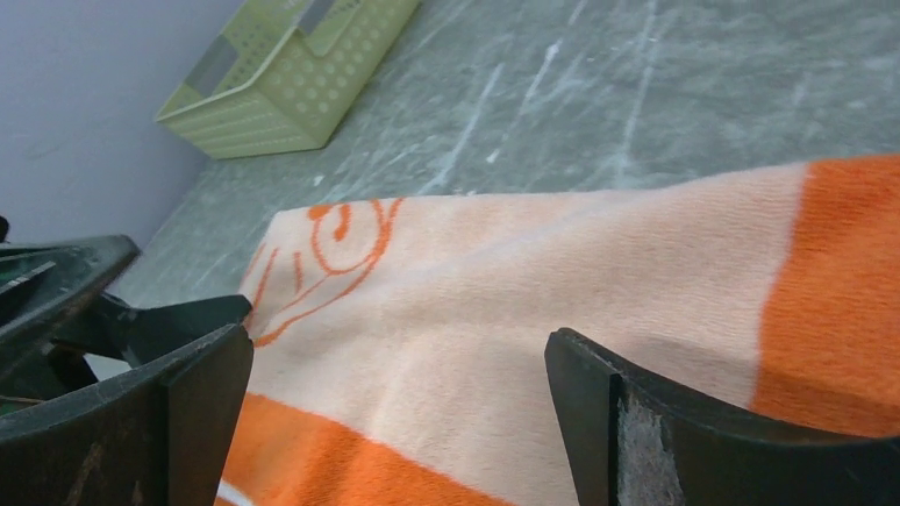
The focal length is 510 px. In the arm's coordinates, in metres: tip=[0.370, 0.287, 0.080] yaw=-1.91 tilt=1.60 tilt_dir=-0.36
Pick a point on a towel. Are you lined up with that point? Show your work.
Towel: pixel (723, 273)
Where the gripper would land if lowered vertically: (494, 415)
Error right in the image ≈ 0.086 m
Error up in the image ≈ 0.014 m
Image right, in the arm's axes = (cos(yaw), sin(yaw)) = (cos(-1.91), sin(-1.91)) = (-0.333, -0.943)
Image up, in the arm's axes = (-sin(yaw), cos(yaw)) = (0.943, -0.333)
Move = error right * image right + error up * image up = 0.086 * (-0.333, -0.943) + 0.014 * (0.943, -0.333) = (-0.015, -0.086) m
Target = tip + move = (0.370, 0.287) + (-0.015, -0.086) = (0.355, 0.201) m
Distance to move = sqrt((-0.015)^2 + (-0.086)^2) = 0.087 m
Lined up (within 0.02 m)? 0.087 >= 0.02, so no
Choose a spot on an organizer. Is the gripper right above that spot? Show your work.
Organizer: pixel (261, 101)
Where the gripper would land if lowered vertically: (494, 415)
Error right in the image ≈ -0.146 m
Error up in the image ≈ 0.291 m
Image right, in the arm's axes = (cos(yaw), sin(yaw)) = (cos(-1.91), sin(-1.91)) = (-0.333, -0.943)
Image up, in the arm's axes = (-sin(yaw), cos(yaw)) = (0.943, -0.333)
Move = error right * image right + error up * image up = -0.146 * (-0.333, -0.943) + 0.291 * (0.943, -0.333) = (0.323, 0.041) m
Target = tip + move = (0.370, 0.287) + (0.323, 0.041) = (0.693, 0.328) m
Distance to move = sqrt(0.323^2 + 0.041^2) = 0.326 m
Lined up (within 0.02 m)? 0.326 >= 0.02, so no
